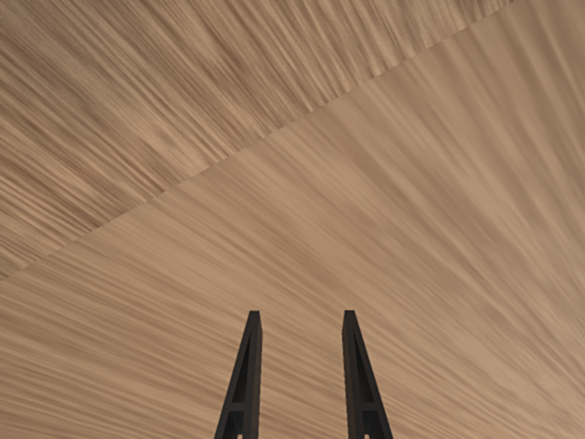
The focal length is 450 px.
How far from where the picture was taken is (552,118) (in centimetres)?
16.4

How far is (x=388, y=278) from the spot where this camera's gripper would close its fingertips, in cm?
12.2

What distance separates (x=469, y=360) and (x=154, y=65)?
0.895 ft

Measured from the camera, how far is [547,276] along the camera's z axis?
9.29 inches

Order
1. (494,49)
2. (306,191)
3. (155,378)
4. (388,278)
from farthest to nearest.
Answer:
(155,378), (388,278), (306,191), (494,49)

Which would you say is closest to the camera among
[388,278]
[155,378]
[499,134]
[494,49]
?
[494,49]

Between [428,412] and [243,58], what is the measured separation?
0.34m

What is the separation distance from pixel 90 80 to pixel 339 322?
0.612ft

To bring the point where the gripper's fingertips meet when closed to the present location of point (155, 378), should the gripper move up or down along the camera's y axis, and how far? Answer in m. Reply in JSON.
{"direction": "down", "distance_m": 0.086}

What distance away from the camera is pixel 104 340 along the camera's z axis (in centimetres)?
28.5

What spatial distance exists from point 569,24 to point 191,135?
5.14 inches

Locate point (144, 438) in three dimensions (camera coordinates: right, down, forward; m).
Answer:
(-0.139, 0.206, 0.423)

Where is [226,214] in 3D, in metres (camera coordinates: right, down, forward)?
(-0.030, -0.002, 0.201)

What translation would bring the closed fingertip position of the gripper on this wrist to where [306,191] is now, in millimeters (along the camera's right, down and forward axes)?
(3, -40, 66)

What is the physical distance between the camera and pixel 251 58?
147 millimetres

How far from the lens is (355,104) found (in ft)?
0.53

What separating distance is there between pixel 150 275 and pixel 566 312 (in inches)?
9.31

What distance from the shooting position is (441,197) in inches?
7.62

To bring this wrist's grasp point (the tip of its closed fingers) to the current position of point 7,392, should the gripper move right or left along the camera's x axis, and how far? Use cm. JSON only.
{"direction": "left", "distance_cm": 22.1}

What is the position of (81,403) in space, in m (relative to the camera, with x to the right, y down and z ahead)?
(-0.169, 0.148, 0.361)

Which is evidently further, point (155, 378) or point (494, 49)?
point (155, 378)

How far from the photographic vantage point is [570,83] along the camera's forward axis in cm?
15.4

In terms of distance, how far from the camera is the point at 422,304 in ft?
0.84

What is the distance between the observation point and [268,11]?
136mm

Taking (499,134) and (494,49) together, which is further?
(499,134)

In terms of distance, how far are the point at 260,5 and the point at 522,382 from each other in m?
0.33
